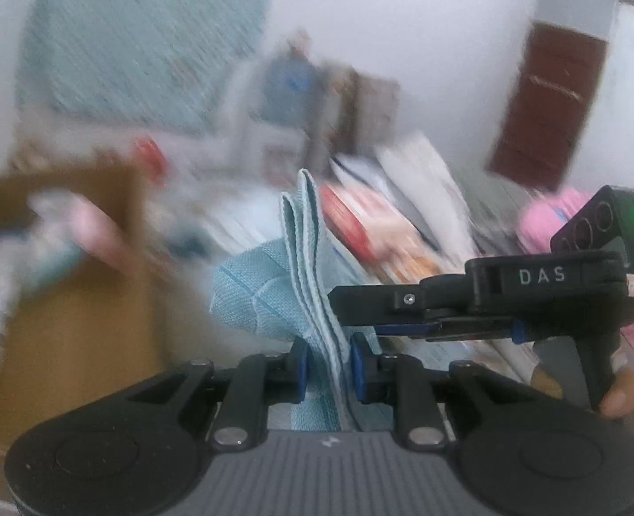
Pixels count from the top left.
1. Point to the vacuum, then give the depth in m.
Not found.
2. distance camera the dark door
Measure in m. Just the number.
2.05
3. Less than 0.9 metres from the camera: is that where point <84, 80> is?
No.
4. Where in the image can you see the brown cardboard box?
<83, 297>
5. For this image, determine the depth of point <124, 96>. Measure in m. Just the number.
1.41
